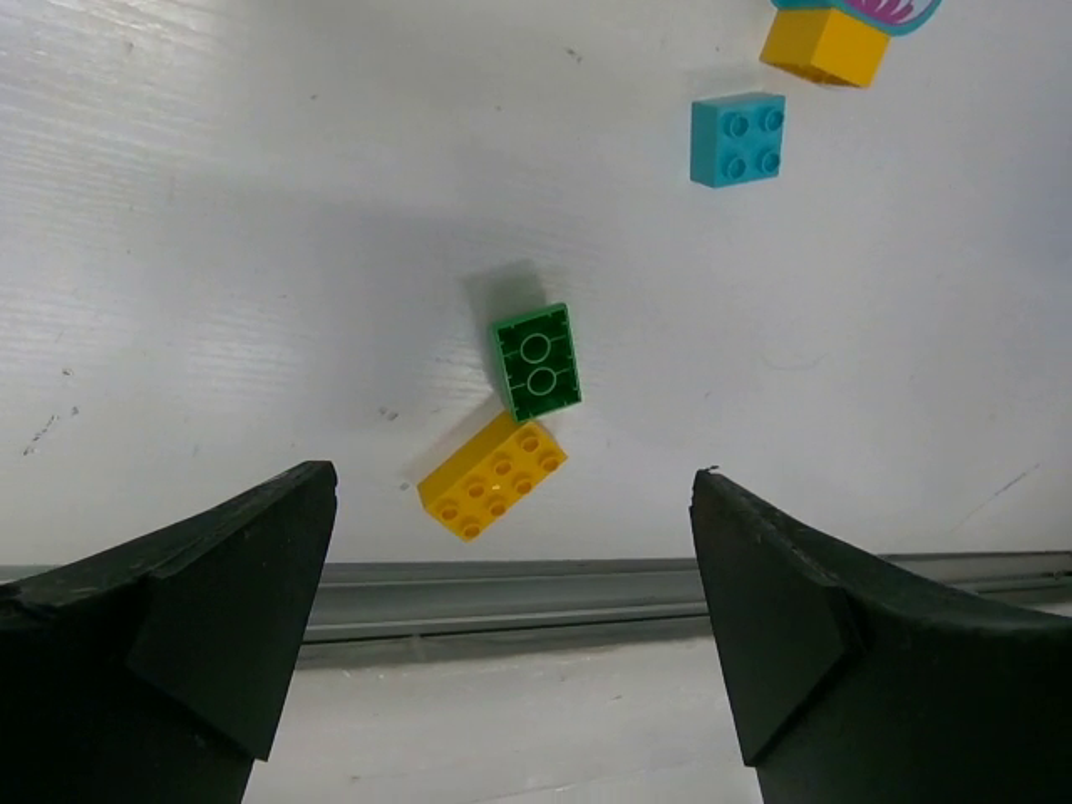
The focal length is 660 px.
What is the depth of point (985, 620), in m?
0.06
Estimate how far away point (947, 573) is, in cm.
53.0
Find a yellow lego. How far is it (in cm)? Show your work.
Pixel: (508, 459)
Edge pixels: (438, 518), (543, 428)
Span in the image = √((543 − 438)² + (518 − 428)²) = 138 px
Actual span ≈ 6.3 cm
Distance from the camera = focal length × actual span / span in the image = 660 × 6.3 / 138 = 30.1 cm
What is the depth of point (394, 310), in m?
0.27
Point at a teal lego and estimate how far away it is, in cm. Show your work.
Pixel: (739, 126)
Edge pixels: (692, 139), (781, 139)
Span in the image = 781 − 692 = 89 px
Actual span ≈ 3.6 cm
Distance from the camera = focal length × actual span / span in the image = 660 × 3.6 / 89 = 26.7 cm
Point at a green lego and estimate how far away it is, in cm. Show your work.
Pixel: (533, 342)
Edge pixels: (501, 371), (573, 355)
Span in the image = √((573 − 501)² + (371 − 355)²) = 74 px
Actual span ≈ 3.1 cm
Distance from the camera = focal length × actual span / span in the image = 660 × 3.1 / 74 = 27.6 cm
